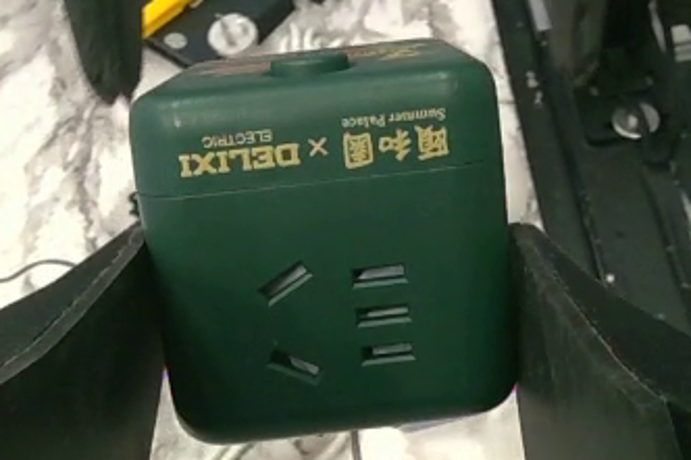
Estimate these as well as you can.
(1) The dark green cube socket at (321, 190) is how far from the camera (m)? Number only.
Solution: 0.120
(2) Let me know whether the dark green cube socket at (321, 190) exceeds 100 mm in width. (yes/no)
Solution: no
